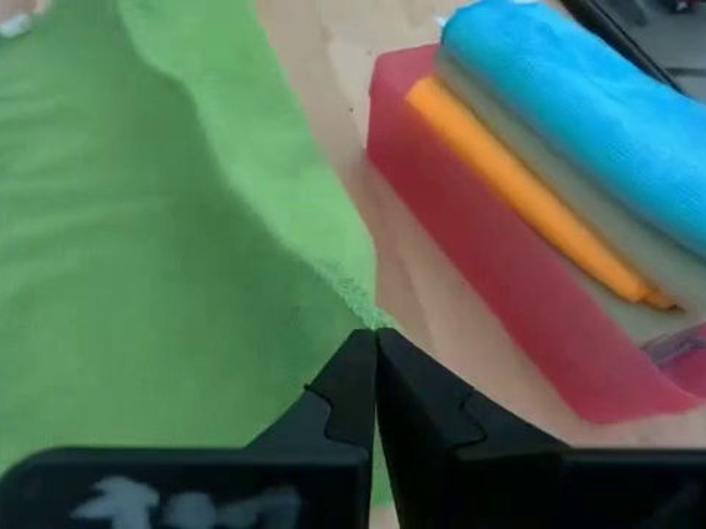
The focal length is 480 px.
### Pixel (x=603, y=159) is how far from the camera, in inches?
9.1

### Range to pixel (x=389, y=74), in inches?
11.8

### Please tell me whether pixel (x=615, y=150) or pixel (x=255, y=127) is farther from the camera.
pixel (x=255, y=127)

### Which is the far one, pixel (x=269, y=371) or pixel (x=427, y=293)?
pixel (x=427, y=293)

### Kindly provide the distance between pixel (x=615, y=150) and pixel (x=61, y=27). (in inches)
15.3

